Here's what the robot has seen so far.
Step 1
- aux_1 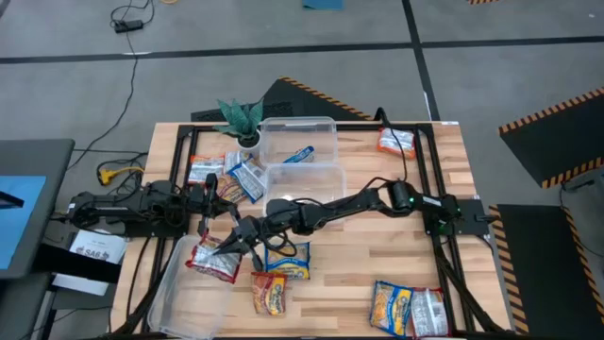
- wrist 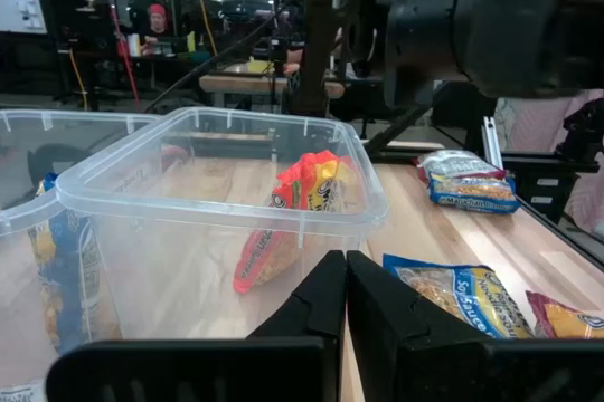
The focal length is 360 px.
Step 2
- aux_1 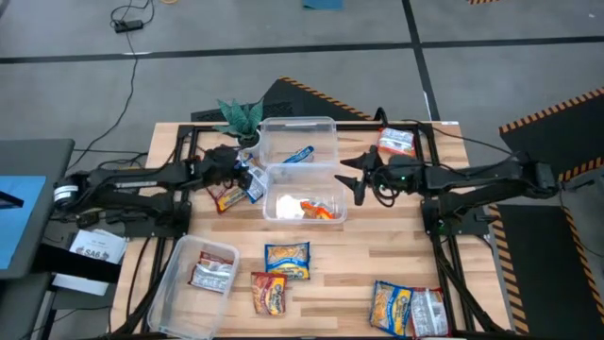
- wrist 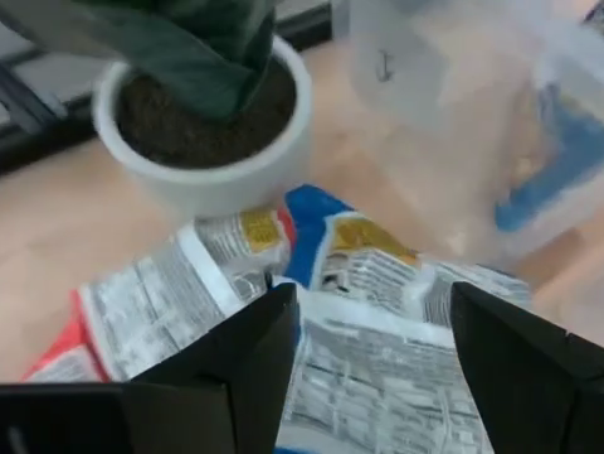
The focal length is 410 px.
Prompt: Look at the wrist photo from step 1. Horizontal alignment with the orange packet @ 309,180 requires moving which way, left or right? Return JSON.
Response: {"result": "left"}

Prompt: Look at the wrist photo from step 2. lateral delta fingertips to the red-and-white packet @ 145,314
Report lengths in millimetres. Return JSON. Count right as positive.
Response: {"right_mm": -89}

